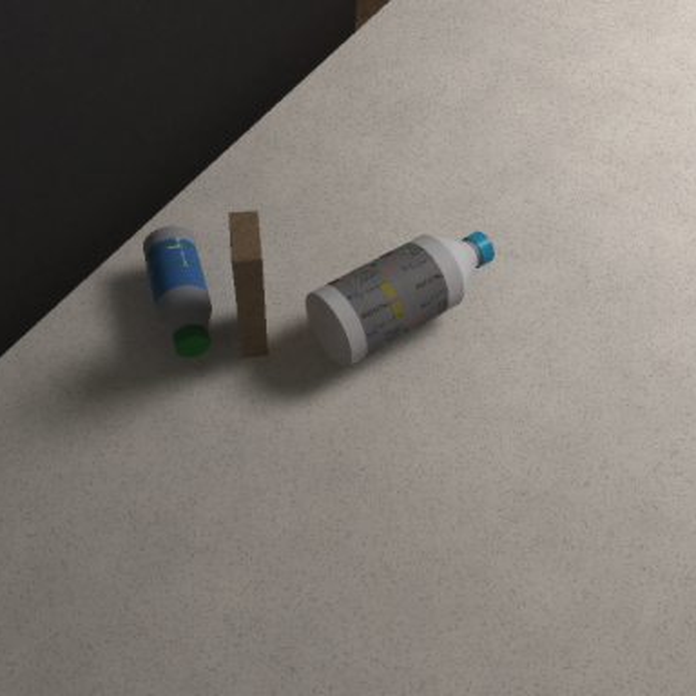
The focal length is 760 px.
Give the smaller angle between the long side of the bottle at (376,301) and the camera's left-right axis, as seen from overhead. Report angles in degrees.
35

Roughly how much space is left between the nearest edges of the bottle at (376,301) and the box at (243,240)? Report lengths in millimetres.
35

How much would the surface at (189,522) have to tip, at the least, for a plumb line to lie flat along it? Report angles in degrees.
90

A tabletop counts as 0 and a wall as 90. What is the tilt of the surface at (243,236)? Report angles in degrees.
0

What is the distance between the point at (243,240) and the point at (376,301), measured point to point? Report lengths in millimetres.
122

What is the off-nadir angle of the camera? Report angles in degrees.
33

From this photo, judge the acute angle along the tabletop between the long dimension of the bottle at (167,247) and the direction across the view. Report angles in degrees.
72

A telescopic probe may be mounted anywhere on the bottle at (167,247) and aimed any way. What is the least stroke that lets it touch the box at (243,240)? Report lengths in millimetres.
23

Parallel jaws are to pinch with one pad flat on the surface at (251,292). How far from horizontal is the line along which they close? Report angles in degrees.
0

